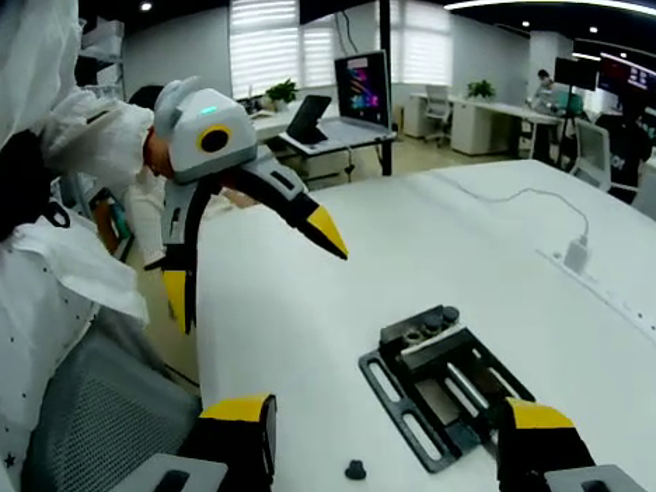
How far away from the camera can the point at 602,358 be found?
0.24m

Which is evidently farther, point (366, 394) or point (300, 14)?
point (300, 14)

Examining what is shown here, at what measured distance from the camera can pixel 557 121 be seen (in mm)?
2689

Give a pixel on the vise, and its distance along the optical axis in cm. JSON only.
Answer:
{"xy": [447, 384], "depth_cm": 24.6}

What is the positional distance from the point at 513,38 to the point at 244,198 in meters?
6.59

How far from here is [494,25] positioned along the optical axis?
4.01 m

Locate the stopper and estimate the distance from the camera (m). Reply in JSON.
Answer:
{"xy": [356, 470], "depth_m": 0.199}

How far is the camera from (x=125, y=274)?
0.795ft

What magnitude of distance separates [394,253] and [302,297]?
175 mm

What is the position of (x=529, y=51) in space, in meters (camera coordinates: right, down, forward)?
(4.186, -4.483, 4.429)

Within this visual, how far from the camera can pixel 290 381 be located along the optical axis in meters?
0.30

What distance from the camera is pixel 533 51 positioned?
3.71 metres

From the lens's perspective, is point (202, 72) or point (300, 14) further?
point (202, 72)

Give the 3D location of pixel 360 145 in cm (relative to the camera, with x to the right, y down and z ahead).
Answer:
(8.2, -27.1, 76.6)

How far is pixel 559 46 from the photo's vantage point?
3.22 metres

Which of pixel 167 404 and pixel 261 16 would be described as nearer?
pixel 167 404

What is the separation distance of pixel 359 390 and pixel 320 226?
173mm

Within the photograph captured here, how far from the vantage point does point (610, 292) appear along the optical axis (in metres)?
0.33

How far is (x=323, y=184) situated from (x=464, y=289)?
98.62 inches
